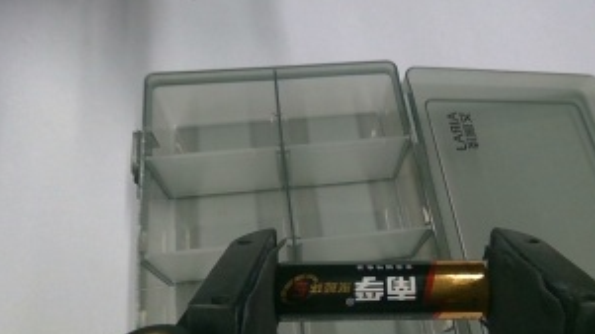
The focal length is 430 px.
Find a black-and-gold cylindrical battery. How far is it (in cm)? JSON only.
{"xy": [424, 289], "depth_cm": 8.5}
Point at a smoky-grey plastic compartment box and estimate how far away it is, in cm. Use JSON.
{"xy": [295, 149], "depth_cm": 20.6}
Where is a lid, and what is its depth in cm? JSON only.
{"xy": [532, 168], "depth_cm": 25.5}
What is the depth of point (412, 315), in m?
0.087
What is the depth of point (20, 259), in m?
0.217
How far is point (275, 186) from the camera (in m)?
0.238
